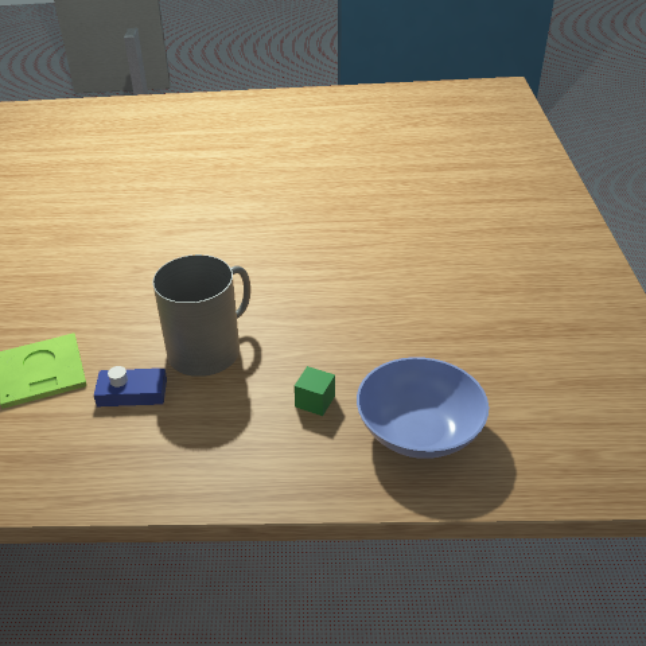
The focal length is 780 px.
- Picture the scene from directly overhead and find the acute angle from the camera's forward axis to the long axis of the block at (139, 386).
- 87 deg
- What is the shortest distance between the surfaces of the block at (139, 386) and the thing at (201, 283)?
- 18 mm
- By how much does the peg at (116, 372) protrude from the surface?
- 14 mm
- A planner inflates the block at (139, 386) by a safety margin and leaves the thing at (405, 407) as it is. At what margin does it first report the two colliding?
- 238 mm
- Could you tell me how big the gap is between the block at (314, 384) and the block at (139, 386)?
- 162 mm
